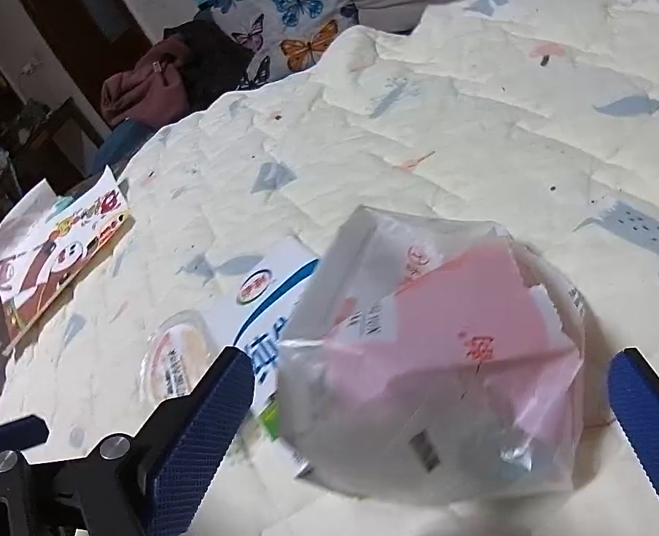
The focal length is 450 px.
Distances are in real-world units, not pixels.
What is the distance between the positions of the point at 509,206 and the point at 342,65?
0.283 metres

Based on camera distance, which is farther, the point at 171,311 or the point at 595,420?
the point at 171,311

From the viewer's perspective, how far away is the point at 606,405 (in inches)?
5.37

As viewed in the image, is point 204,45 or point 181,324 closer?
point 181,324

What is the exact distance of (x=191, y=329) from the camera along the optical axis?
228mm

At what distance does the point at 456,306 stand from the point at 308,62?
1473 millimetres

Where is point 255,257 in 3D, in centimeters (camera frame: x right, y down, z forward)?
(-5.2, -0.7, 31.1)

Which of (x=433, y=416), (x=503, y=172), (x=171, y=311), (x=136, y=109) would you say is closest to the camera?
(x=433, y=416)

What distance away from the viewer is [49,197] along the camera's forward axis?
0.592m

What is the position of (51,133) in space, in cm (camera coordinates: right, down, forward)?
(-200.4, -84.7, 260.6)

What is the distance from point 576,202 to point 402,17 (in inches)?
51.73

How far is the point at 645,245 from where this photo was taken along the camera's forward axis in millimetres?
161

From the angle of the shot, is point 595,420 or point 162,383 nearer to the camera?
point 595,420

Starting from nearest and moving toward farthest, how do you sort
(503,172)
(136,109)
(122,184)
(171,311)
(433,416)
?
(433,416) < (503,172) < (171,311) < (122,184) < (136,109)

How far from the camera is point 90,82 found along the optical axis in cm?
252.3

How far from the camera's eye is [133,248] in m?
0.448

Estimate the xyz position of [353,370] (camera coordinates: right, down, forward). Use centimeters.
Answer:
(0.6, 2.8, 12.1)

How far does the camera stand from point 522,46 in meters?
0.298

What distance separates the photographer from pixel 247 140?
447 millimetres

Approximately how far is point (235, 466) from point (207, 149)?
0.380 meters

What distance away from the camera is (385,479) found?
12.1 centimetres

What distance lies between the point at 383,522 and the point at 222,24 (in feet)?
6.062

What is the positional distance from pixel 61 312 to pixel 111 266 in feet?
0.329
